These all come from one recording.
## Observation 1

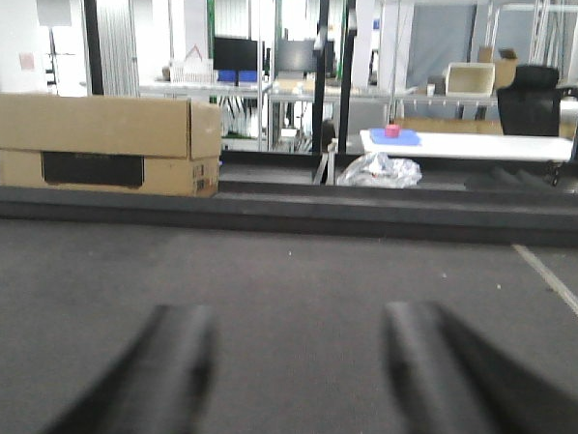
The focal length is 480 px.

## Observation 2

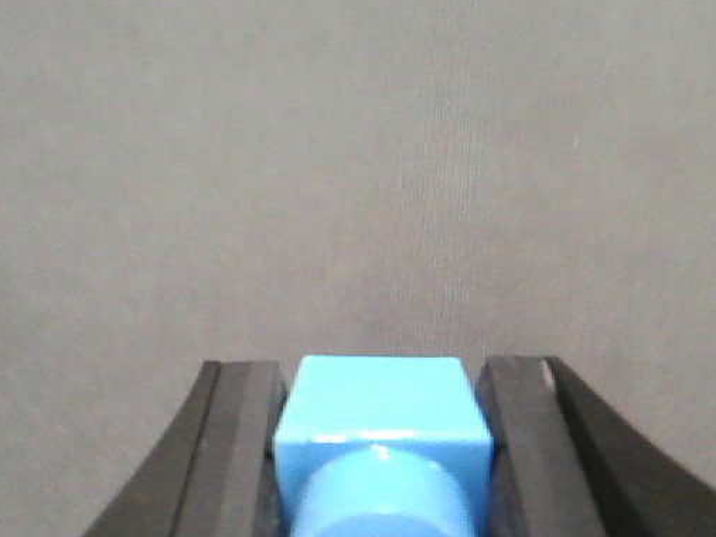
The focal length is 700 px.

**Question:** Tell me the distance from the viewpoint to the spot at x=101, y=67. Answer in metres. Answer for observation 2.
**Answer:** 0.478

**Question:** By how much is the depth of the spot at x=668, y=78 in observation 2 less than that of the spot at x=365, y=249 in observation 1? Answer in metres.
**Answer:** 0.556

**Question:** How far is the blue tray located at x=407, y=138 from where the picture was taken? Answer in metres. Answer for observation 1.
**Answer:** 2.390

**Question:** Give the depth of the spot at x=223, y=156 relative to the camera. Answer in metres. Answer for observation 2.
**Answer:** 0.434

